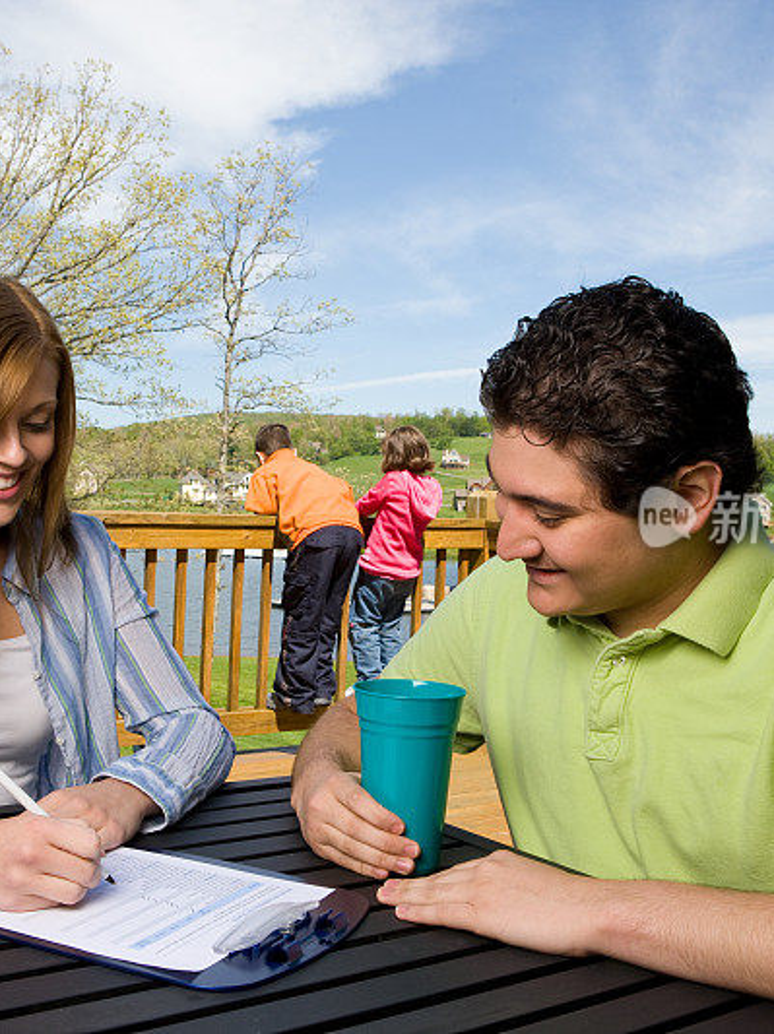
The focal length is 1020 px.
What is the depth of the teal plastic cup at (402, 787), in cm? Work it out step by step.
Opposite edges: (443, 683), (415, 875)
True span ~ 19.7 cm
Span in pixels = sqrt((443 - 415)**2 + (875 - 683)**2) = 194 px
Distance = focal length * true span / span in pixels = 1020 * 19.7 / 194 = 103.6 cm
